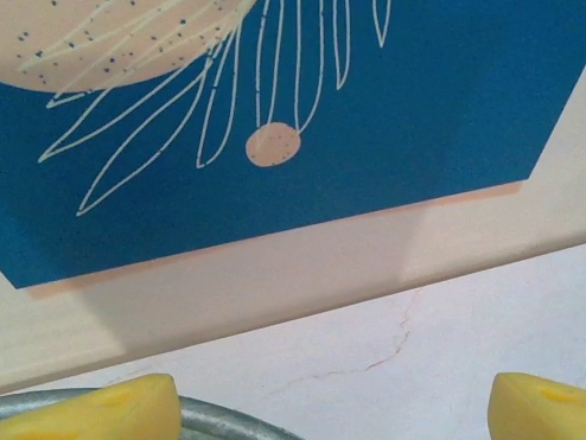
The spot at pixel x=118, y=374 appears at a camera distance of 42.8 centimeters.
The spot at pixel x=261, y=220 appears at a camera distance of 35.1 centimeters.
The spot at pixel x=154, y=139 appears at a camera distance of 27.5 centimeters.
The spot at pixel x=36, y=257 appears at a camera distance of 32.1 centimeters.
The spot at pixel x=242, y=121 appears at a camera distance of 28.1 centimeters.
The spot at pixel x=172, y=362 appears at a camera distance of 43.3 centimeters.
